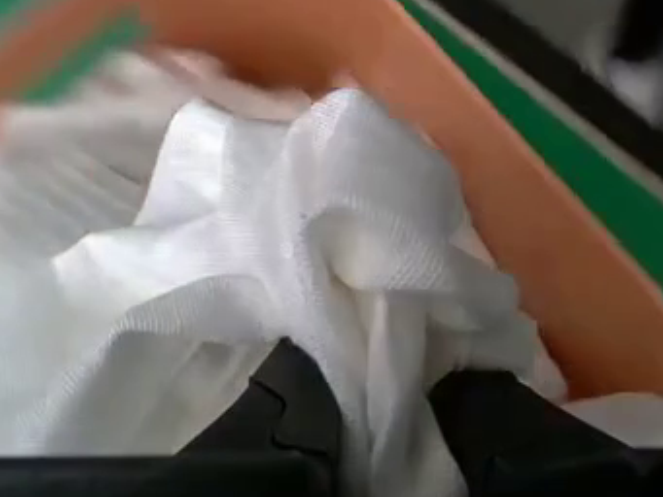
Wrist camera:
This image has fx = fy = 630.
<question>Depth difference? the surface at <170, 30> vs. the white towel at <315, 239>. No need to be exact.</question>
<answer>Approximately 15 centimetres.</answer>
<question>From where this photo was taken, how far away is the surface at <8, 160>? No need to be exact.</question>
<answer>22 centimetres from the camera.</answer>
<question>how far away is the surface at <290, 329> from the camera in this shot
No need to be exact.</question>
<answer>Approximately 9 centimetres.</answer>
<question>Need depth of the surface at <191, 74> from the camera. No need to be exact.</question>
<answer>Looks like 23 centimetres.</answer>
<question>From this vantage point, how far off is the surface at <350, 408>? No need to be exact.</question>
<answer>7 centimetres, roughly.</answer>
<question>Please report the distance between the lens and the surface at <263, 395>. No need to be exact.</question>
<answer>Depth: 7 centimetres.</answer>
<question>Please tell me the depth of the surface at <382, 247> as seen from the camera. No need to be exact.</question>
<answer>It's roughly 8 centimetres from the lens.</answer>
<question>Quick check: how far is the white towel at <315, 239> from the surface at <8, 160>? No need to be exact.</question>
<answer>Just about 17 centimetres.</answer>
